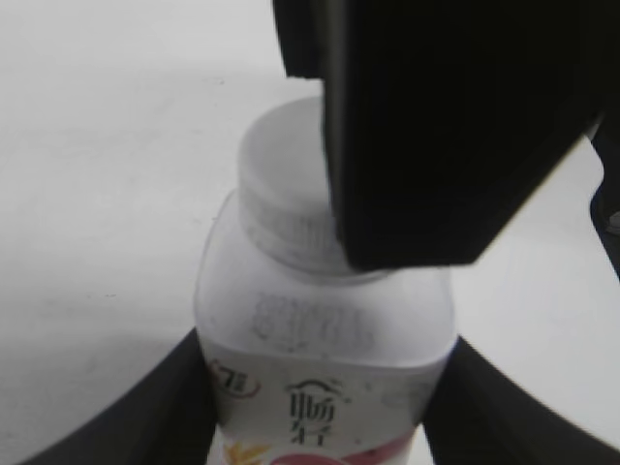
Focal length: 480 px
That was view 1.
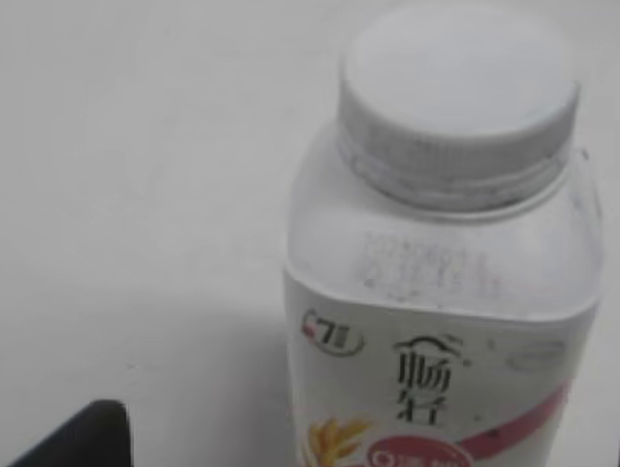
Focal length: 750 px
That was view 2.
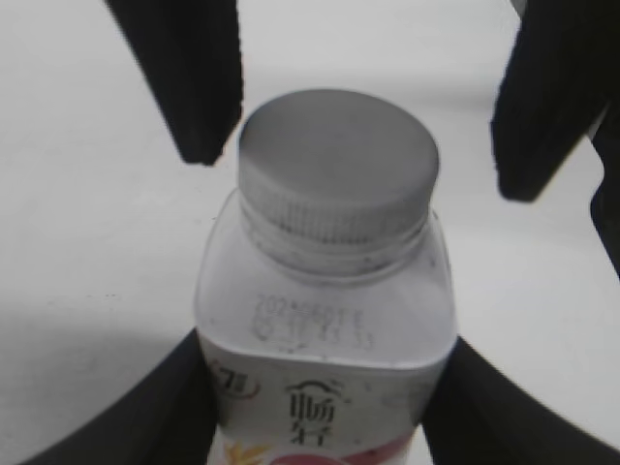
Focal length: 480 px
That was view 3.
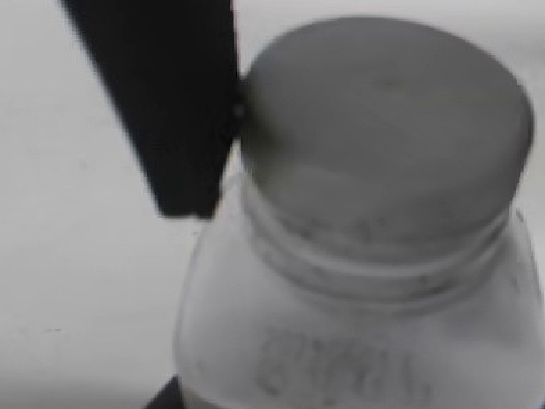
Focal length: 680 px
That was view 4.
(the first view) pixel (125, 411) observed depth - 8.1 centimetres
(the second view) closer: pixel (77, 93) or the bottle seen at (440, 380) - The bottle seen at (440, 380)
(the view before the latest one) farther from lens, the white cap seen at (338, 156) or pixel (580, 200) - Pixel (580, 200)
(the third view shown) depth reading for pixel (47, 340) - 18.6 centimetres
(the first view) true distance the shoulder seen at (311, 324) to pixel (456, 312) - 12.5 centimetres
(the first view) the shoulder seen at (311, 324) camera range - 8.7 centimetres
